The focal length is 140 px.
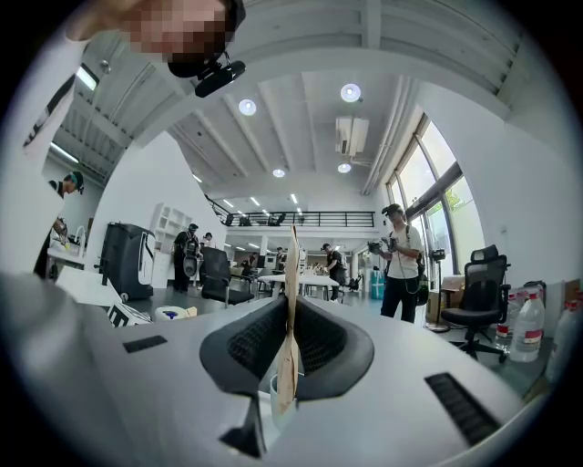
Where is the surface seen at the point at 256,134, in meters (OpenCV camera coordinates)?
(-1.421, -3.798, 4.666)

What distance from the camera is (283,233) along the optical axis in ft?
19.234

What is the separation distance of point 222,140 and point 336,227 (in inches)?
231.89

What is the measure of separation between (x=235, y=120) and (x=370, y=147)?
5034mm

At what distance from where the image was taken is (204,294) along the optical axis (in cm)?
124.6

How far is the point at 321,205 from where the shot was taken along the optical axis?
5.839m

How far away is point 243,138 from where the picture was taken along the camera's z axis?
4.758 metres

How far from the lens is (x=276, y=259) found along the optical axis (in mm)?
4013

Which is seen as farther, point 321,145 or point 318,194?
point 318,194

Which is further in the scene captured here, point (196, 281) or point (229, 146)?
point (229, 146)

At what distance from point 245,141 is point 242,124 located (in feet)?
2.964

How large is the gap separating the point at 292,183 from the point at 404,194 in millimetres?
4580

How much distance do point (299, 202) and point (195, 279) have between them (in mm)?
5437

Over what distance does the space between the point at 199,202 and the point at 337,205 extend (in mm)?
5130

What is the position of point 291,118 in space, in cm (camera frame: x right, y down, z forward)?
(-5.6, -384.8, 391.1)

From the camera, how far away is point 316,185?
19.789 feet

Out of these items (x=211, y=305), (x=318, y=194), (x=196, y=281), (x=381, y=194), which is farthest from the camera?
(x=318, y=194)

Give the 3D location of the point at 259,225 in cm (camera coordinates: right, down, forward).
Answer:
(-160.6, -27.2, 648.5)

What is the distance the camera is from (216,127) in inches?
164.14

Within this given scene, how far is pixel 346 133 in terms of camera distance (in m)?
3.507

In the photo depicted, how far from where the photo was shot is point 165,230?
2381 mm

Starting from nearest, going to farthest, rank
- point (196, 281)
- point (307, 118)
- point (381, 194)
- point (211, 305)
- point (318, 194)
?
point (211, 305) → point (196, 281) → point (307, 118) → point (381, 194) → point (318, 194)
